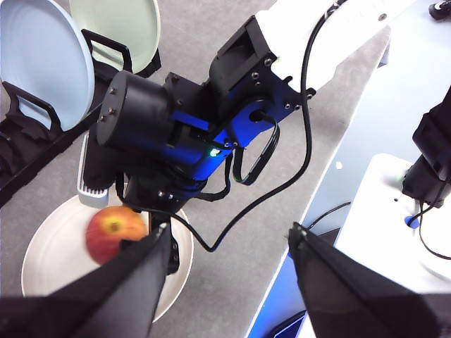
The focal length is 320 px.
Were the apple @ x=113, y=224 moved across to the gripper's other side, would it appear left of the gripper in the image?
No
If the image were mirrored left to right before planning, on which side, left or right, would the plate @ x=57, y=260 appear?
Right
